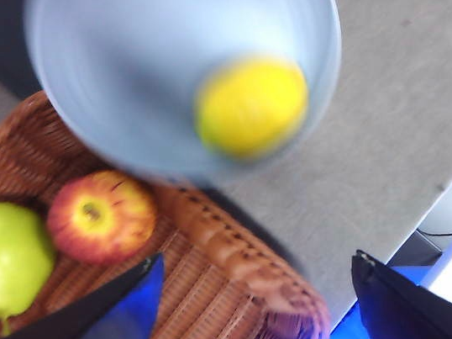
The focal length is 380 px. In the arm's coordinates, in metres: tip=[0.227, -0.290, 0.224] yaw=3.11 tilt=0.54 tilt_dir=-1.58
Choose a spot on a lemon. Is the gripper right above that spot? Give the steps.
Lemon: pixel (251, 103)
Going straight down, the gripper lands at: (262, 260)
Error right in the picture ≈ -0.005 m
Error up in the picture ≈ 0.092 m
Picture right, in the arm's axes = (cos(yaw), sin(yaw)) = (cos(3.11), sin(3.11)) = (-1.000, 0.032)
Picture up, in the arm's axes = (-sin(yaw), cos(yaw)) = (-0.032, -1.000)
Move = error right × picture right + error up × picture up = -0.005 × (-1.000, 0.032) + 0.092 × (-0.032, -1.000) = (0.002, -0.092) m
Target = tip + move = (0.227, -0.290) + (0.002, -0.092) = (0.229, -0.382) m
Length of the move = √(0.002² + (-0.092)²) = 0.092 m
Lined up (within 0.02 m)? 0.092 ≥ 0.02, so no
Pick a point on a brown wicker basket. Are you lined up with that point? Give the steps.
Brown wicker basket: pixel (242, 323)
Going straight down, the gripper lands at: (262, 260)
Error right in the picture ≈ -0.019 m
Error up in the picture ≈ -0.054 m
Picture right, in the arm's axes = (cos(yaw), sin(yaw)) = (cos(3.11), sin(3.11)) = (-1.000, 0.032)
Picture up, in the arm's axes = (-sin(yaw), cos(yaw)) = (-0.032, -1.000)
Move = error right × picture right + error up × picture up = -0.019 × (-1.000, 0.032) + (-0.054) × (-0.032, -1.000) = (0.021, 0.053) m
Target = tip + move = (0.227, -0.290) + (0.021, 0.053) = (0.248, -0.237) m
Length of the move = √(0.021² + 0.053²) = 0.057 m
Lined up (within 0.02 m)? 0.057 ≥ 0.02, so no
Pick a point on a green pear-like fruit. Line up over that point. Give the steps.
Green pear-like fruit: pixel (20, 253)
Going straight down, the gripper lands at: (262, 260)
Error right in the picture ≈ -0.175 m
Error up in the picture ≈ 0.006 m
Picture right, in the arm's axes = (cos(yaw), sin(yaw)) = (cos(3.11), sin(3.11)) = (-1.000, 0.032)
Picture up, in the arm's axes = (-sin(yaw), cos(yaw)) = (-0.032, -1.000)
Move = error right × picture right + error up × picture up = -0.175 × (-1.000, 0.032) + 0.006 × (-0.032, -1.000) = (0.175, -0.012) m
Target = tip + move = (0.227, -0.290) + (0.175, -0.012) = (0.402, -0.302) m
Length of the move = √(0.175² + (-0.012)²) = 0.175 m
Lined up before the move (within 0.02 m)? 0.175 ≥ 0.02, so no
